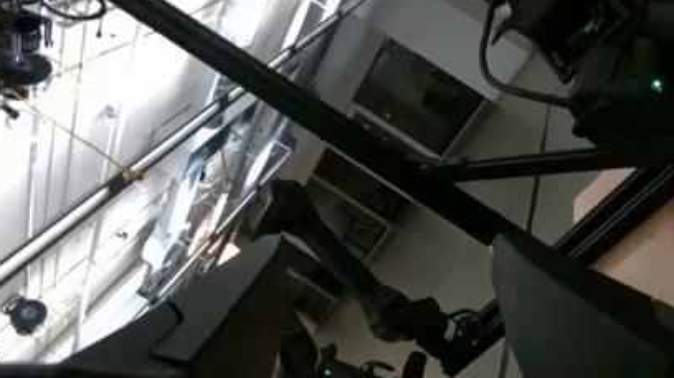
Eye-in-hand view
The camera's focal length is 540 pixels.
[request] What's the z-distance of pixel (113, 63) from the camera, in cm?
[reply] About 354.5 cm
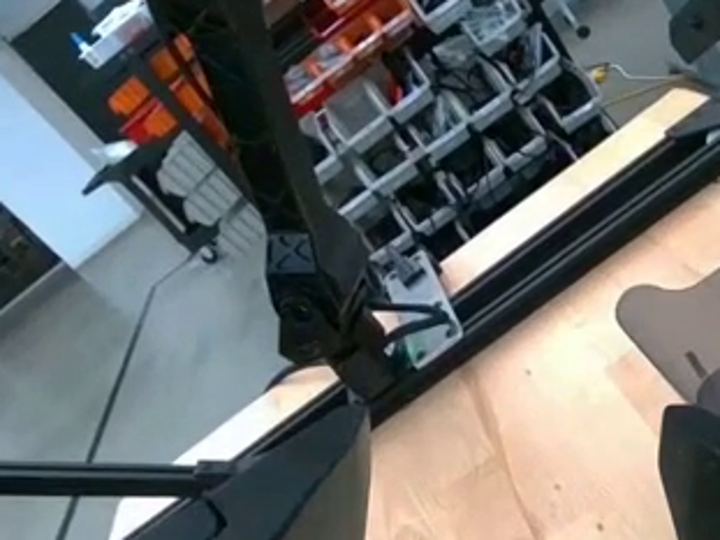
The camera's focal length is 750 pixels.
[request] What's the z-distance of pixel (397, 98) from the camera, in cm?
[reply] About 216.8 cm
